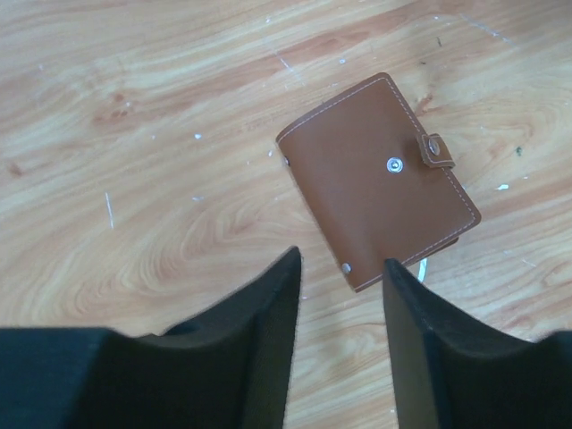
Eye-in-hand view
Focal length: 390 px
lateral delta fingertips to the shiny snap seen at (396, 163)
right: 29 millimetres
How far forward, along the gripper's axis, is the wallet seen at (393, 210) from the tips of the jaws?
62 millimetres
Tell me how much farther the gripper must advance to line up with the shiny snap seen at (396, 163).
84 millimetres
